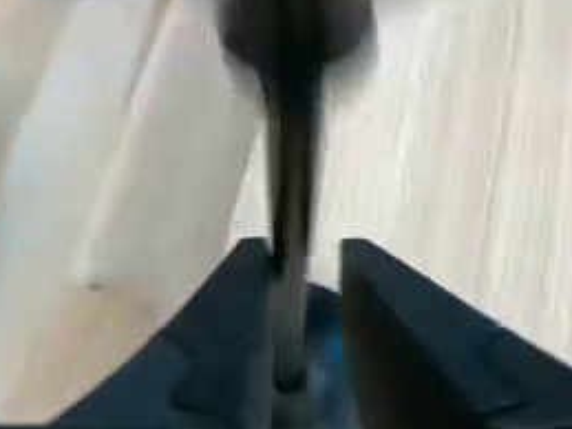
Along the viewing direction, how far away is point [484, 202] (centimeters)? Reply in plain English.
The depth of point [484, 202] is 26.2 cm.

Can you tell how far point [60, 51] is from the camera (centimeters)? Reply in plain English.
The camera is separated from point [60, 51] by 33.8 cm.

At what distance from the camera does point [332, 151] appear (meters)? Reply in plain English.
In camera coordinates, point [332, 151] has a depth of 0.270 m.

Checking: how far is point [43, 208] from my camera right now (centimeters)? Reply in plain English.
In camera coordinates, point [43, 208] has a depth of 30.6 cm.

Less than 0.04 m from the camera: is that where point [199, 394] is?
No.

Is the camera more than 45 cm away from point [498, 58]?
No.

